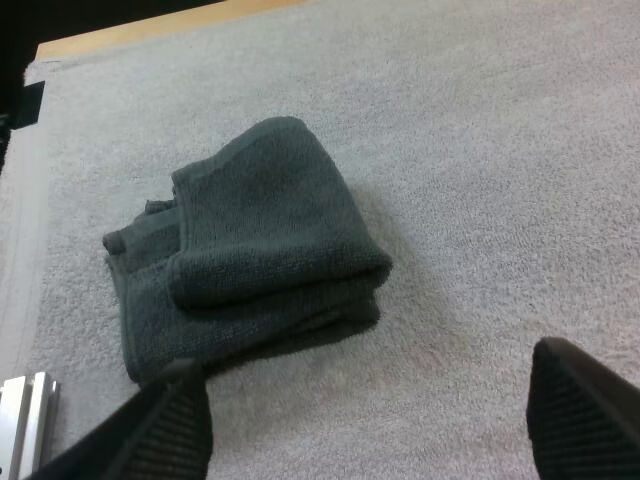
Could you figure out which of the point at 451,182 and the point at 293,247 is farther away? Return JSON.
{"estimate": "point at 451,182"}
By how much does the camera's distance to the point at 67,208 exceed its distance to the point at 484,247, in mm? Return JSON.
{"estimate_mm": 84}
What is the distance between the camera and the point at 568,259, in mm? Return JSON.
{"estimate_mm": 363}
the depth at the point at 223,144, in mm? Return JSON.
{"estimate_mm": 485}
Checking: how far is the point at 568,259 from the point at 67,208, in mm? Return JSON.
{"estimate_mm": 355}
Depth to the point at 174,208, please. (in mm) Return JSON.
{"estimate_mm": 422}
